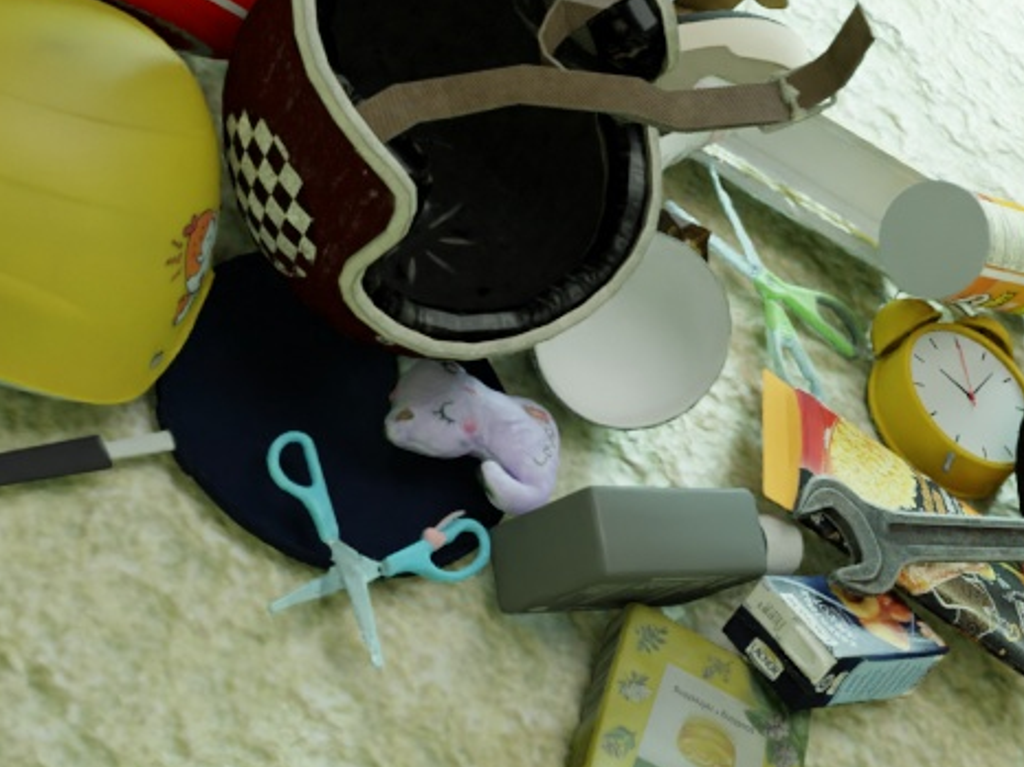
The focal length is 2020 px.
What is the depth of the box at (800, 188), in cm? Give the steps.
Opposite edges: (694, 155), (882, 261)
Real size ≈ 14.3 cm
Size in the image = √((882 − 694)² + (261 − 155)²) = 216 px
Distance from the camera = focal length × real size ÷ size in the image = 2020 × 14.3 ÷ 216 = 133.7 cm
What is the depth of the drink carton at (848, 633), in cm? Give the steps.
Opposite edges: (730, 644), (946, 644)
Real size ≈ 11.5 cm
Size in the image = 946 − 730 = 216 px
Distance from the camera = focal length × real size ÷ size in the image = 2020 × 11.5 ÷ 216 = 107.5 cm
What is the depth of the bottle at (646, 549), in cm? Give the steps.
Opposite edges: (491, 553), (801, 535)
Real size ≈ 16.1 cm
Size in the image = √((801 − 491)² + (553 − 535)²) = 311 px
Distance from the camera = focal length × real size ÷ size in the image = 2020 × 16.1 ÷ 311 = 104.6 cm
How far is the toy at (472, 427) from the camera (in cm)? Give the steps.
Opposite edges: (396, 380), (556, 482)
Real size ≈ 9.7 cm
Size in the image = √((556 − 396)² + (482 − 380)²) = 190 px
Distance from the camera = focal length × real size ÷ size in the image = 2020 × 9.7 ÷ 190 = 103.1 cm
